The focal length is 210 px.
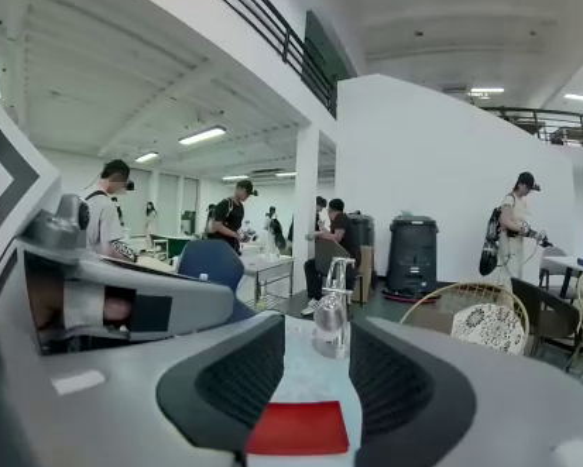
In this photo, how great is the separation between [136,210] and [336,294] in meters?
6.483

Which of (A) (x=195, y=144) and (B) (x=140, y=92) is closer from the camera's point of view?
(B) (x=140, y=92)

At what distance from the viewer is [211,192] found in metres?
5.652

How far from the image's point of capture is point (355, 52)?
381.9 centimetres

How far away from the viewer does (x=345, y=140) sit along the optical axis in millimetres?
3203

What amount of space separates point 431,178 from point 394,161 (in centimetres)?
58.7

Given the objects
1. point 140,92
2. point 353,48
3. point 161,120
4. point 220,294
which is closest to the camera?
point 220,294

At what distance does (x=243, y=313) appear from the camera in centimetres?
124.9

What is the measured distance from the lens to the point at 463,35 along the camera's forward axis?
2581 mm

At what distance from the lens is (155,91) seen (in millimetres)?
2275

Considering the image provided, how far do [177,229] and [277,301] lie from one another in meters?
4.516

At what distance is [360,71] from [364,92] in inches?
80.71

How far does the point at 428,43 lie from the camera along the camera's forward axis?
3205 mm

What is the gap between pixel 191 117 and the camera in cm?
307.4

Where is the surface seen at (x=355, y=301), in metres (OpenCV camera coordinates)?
(0.678, 0.751, 2.226)

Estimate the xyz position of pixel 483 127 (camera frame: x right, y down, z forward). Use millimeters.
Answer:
(2664, -1465, 2064)

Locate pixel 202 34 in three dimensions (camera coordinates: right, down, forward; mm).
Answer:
(-731, -1473, 1196)

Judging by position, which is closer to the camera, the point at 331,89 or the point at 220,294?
the point at 220,294

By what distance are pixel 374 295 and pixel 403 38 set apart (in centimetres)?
554.3

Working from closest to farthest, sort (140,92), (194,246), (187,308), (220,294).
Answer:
(187,308) → (220,294) → (194,246) → (140,92)

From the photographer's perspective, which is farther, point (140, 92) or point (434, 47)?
point (434, 47)

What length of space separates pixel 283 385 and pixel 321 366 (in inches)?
4.19

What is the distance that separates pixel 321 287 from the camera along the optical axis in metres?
2.182
